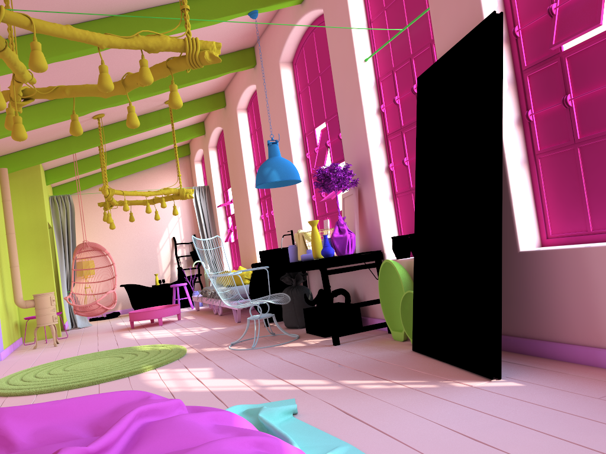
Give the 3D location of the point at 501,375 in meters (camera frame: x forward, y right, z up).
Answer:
(3.07, 1.16, -0.83)

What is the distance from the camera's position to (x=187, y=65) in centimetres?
367

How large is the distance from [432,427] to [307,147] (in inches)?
202

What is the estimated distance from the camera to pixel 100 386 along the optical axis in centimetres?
447

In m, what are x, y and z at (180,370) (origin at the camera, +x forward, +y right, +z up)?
(4.70, -1.10, -1.24)

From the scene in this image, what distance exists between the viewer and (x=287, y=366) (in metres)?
4.26

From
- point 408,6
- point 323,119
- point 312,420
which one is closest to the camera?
point 312,420

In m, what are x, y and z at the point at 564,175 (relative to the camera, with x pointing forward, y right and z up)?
(3.39, 1.69, 0.37)

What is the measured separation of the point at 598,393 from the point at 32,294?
9.18 metres

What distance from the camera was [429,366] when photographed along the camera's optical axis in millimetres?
3607

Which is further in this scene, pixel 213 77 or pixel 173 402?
pixel 213 77

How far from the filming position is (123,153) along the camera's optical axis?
36.4 ft

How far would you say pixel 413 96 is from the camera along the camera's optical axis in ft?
15.7

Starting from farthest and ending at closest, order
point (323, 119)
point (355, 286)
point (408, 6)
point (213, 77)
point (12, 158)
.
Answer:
point (12, 158)
point (213, 77)
point (323, 119)
point (355, 286)
point (408, 6)

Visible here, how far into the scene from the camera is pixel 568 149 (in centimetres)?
334

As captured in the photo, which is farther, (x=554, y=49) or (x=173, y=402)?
(x=554, y=49)

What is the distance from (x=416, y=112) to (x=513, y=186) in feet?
4.94

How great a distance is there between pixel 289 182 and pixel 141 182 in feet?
27.0

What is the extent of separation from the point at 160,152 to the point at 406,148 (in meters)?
9.67

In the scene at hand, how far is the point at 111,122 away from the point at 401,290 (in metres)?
6.43

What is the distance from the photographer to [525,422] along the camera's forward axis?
7.76 ft

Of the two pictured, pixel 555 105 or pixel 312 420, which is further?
pixel 555 105

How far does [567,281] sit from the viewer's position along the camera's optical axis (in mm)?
3194
